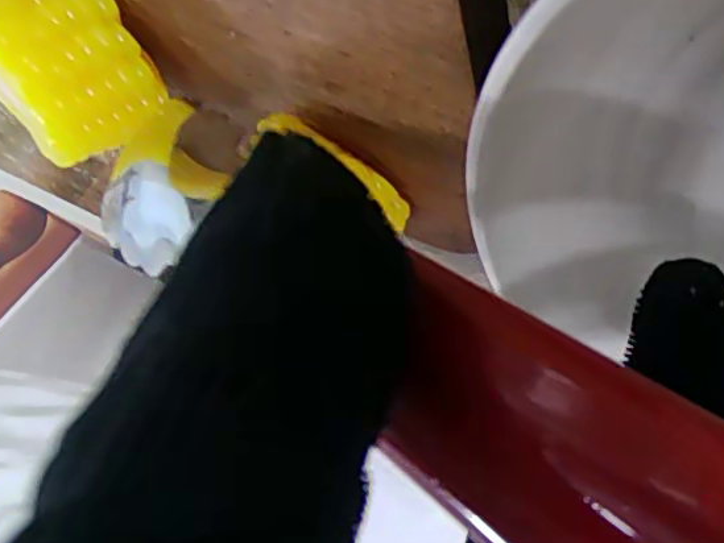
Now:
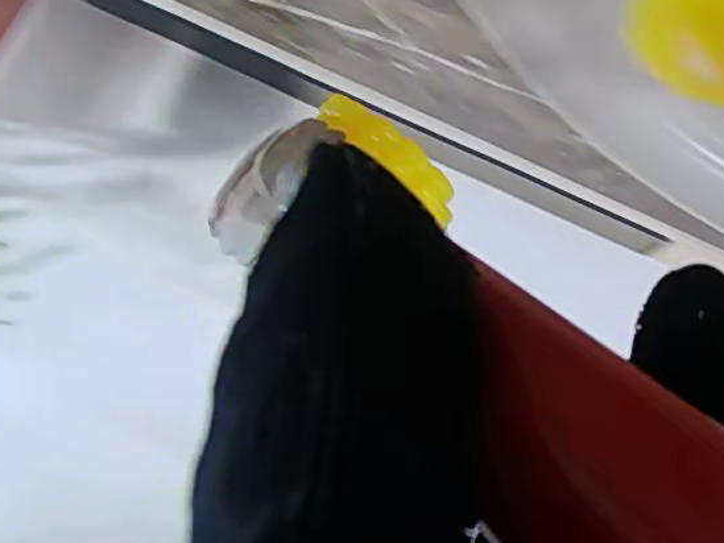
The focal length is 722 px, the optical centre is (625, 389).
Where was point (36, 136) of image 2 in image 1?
[32, 386]
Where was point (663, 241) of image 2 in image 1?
hidden
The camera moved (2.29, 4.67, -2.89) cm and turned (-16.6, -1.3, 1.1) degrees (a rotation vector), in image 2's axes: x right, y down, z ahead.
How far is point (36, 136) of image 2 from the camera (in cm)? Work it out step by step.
Match in image 1: (32, 386)
Lens distortion: too large to triangulate
Estimated depth ≈ 53.3 cm
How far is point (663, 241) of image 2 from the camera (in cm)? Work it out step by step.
Match in image 1: hidden, so can't triangulate
Estimated depth ≈ 48.9 cm
